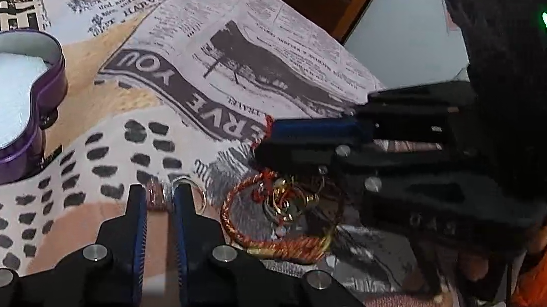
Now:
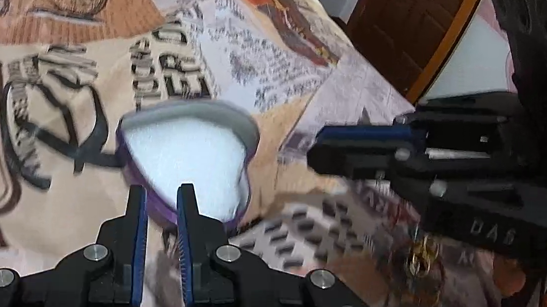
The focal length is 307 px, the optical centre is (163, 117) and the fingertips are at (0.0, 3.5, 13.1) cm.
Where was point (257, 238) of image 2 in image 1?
[53, 171]
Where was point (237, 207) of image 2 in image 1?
[20, 134]
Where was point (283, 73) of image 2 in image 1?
out of view
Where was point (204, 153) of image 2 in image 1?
[0, 83]
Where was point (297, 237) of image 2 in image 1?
[85, 165]
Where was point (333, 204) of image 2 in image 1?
[144, 123]
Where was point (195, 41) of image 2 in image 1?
out of view
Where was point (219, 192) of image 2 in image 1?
[5, 120]
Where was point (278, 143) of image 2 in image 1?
[101, 64]
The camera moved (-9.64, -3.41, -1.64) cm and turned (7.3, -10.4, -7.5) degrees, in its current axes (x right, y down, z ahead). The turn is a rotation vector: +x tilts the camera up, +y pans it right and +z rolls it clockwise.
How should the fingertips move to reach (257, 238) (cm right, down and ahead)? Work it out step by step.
Same point in image 1: (53, 171)
Lens distortion: too large to triangulate
Depth by eye ≈ 18.0 cm
Right of the camera ≈ 6.0 cm
Down from the camera ≈ 7.8 cm
From the fingertips = (right, down, depth) - fingertips = (6.0, 7.8, 18.0) - (0.0, 3.5, 13.1) = (6.0, 4.3, 4.9) cm
Between the fingers? no
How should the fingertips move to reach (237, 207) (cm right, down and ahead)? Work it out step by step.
Same point in image 1: (20, 134)
Lens distortion: too large to triangulate
Depth by eye ≈ 17.5 cm
Right of the camera ≈ 4.4 cm
Down from the camera ≈ 5.5 cm
From the fingertips = (right, down, depth) - fingertips = (4.4, 5.5, 17.5) - (0.0, 3.5, 13.1) = (4.4, 2.0, 4.4) cm
Between the fingers? no
